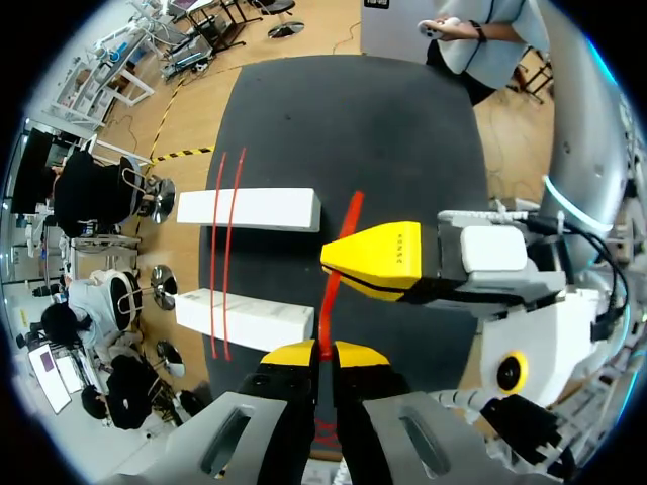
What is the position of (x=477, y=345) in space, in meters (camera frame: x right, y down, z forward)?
(1.059, 0.680, 1.137)

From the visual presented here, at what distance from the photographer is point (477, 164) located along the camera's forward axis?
1.330 ft

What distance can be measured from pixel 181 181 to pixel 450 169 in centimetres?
172.8

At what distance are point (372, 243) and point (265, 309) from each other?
0.34 m

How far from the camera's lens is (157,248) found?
4.445ft

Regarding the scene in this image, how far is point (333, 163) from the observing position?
435 millimetres

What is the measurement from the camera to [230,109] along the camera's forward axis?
0.46 metres

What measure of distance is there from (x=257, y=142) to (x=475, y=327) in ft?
2.27

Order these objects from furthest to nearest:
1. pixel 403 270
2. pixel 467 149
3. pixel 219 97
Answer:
pixel 219 97, pixel 467 149, pixel 403 270

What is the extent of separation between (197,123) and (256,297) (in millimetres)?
1719

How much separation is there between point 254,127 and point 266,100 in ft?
0.30

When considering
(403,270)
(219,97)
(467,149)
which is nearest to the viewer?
(403,270)

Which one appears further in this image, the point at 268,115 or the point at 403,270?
the point at 268,115

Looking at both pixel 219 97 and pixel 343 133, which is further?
pixel 219 97

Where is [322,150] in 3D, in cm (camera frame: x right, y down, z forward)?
(-1.2, -21.9, 43.7)

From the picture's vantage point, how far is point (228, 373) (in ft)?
1.50

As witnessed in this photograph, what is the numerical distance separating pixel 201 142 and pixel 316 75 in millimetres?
1341

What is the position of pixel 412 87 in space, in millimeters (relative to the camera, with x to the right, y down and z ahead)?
(226, -432, 417)

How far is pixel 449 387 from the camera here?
0.41 metres

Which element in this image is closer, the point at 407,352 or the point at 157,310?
the point at 407,352

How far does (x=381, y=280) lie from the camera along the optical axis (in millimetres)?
94

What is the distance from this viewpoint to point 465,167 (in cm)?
40.9

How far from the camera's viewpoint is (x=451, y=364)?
0.41 m
